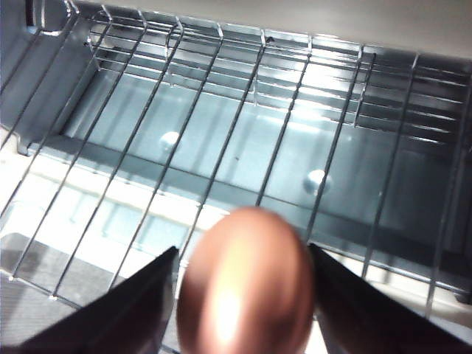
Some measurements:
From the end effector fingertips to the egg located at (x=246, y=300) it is 1.1 inches.
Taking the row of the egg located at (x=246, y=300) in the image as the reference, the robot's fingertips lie above it.
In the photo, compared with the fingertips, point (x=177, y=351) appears lower.
